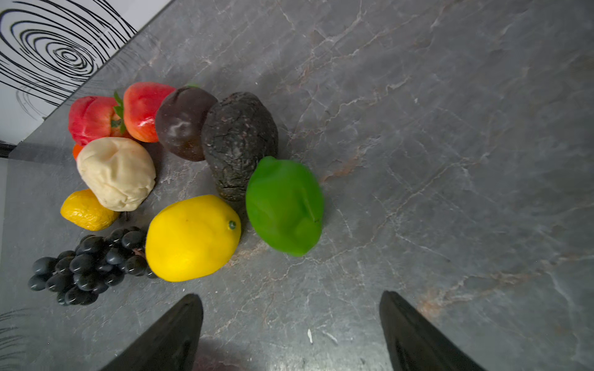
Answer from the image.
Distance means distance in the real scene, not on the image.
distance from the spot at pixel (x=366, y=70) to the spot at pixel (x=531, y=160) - 11cm
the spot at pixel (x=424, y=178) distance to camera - 14cm
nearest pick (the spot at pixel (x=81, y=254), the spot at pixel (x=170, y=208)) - The spot at pixel (x=170, y=208)
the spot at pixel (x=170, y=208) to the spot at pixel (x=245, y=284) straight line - 9cm
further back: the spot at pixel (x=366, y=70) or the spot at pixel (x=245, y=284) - The spot at pixel (x=245, y=284)
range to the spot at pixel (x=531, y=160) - 12cm
